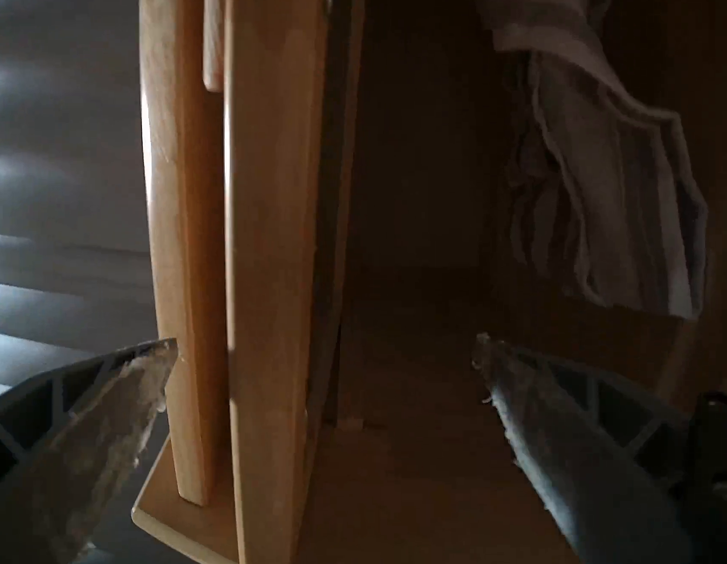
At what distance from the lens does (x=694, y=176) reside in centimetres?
15.5

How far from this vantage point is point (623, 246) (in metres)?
0.17

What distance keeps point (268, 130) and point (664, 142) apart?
0.506 ft

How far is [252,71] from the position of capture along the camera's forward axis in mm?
74

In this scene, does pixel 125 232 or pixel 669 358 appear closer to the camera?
pixel 669 358

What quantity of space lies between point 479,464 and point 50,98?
1.17 meters

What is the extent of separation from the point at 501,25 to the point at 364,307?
0.761ft

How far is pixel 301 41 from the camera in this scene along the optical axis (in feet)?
0.24

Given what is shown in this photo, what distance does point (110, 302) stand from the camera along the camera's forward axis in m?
1.07

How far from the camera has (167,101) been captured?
0.10 metres

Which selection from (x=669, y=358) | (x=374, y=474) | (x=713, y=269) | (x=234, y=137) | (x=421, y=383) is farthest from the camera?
(x=421, y=383)

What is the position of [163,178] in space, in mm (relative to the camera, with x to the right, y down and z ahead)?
(-58, -29, 112)

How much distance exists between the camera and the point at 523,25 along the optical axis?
0.15 metres

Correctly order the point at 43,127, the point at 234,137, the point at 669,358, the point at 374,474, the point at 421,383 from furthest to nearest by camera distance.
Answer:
the point at 43,127 → the point at 421,383 → the point at 374,474 → the point at 669,358 → the point at 234,137

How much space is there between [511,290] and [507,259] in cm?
2.6

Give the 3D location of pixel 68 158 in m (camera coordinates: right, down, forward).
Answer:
(-0.734, -0.297, 0.912)

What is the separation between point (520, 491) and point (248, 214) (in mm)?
189

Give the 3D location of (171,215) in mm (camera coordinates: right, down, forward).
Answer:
(-56, -19, 117)

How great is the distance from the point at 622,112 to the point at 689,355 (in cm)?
10.0

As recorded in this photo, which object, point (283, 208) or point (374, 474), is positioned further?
point (374, 474)

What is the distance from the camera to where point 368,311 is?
0.34m

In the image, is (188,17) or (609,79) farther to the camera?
(609,79)

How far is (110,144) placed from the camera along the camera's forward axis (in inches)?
35.33
